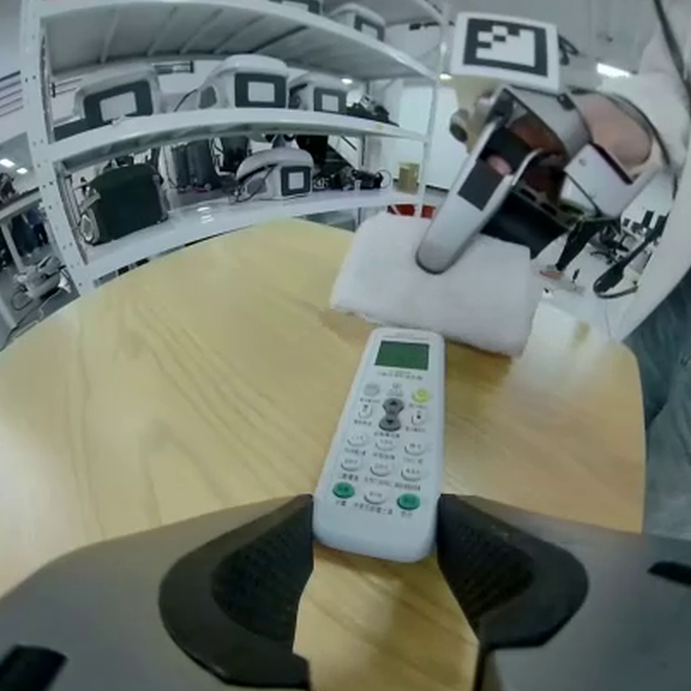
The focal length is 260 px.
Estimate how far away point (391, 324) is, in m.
0.193
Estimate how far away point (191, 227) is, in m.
0.727
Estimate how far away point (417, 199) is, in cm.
161.8
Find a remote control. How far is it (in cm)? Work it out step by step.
Location: (384, 441)
Edges: (335, 434), (443, 450)
Size in the image = √((443 - 335)² + (450 - 434)²) = 109 px
True size ≈ 4.6 cm
Distance = focal length × true size / size in the image = 260 × 4.6 / 109 = 11.0 cm
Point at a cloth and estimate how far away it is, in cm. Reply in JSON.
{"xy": [432, 290], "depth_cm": 17.7}
